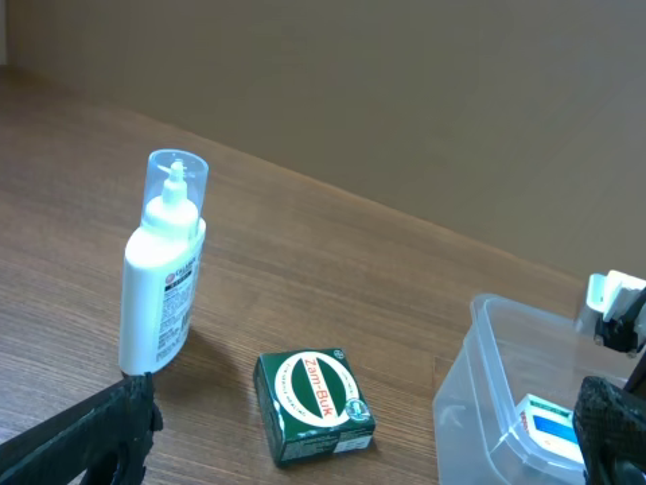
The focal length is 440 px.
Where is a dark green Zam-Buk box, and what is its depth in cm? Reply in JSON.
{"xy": [318, 419], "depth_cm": 25.9}
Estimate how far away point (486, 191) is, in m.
0.605
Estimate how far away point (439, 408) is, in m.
0.316
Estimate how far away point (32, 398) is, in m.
0.237
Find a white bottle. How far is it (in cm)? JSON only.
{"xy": [166, 243], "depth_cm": 23.0}
